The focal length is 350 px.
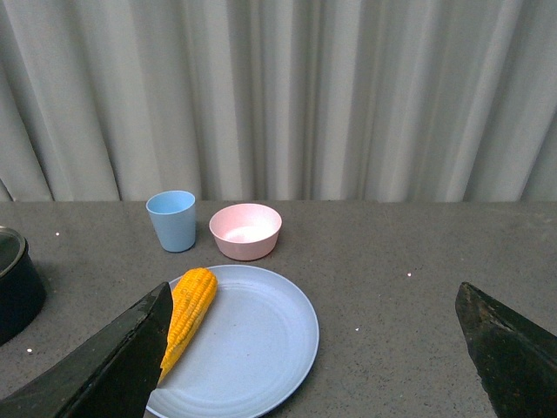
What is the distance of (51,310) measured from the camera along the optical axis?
468 millimetres

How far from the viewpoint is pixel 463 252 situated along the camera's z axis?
575 mm

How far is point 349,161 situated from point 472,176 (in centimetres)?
26.5

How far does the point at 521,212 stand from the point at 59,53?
2.951ft

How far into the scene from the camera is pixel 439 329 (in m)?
0.434

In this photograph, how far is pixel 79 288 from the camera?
0.504 meters

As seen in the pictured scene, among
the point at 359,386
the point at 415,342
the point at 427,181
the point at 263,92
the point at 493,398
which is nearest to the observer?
the point at 493,398

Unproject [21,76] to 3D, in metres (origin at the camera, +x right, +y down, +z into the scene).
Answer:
(-0.459, -0.244, 0.612)

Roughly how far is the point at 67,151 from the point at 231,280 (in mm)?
439

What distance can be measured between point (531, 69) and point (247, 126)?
51.5cm

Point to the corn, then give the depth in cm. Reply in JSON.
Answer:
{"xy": [190, 313], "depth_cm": 40.5}

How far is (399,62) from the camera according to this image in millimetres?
612

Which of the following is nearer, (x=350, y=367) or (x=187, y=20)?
(x=350, y=367)

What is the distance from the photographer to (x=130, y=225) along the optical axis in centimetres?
64.8

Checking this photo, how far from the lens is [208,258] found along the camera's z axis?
1.849 ft

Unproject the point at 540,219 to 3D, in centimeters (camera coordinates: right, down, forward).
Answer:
(50.4, 1.3, 66.0)

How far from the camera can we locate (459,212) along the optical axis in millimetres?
685

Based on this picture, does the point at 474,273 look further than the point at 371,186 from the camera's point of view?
No
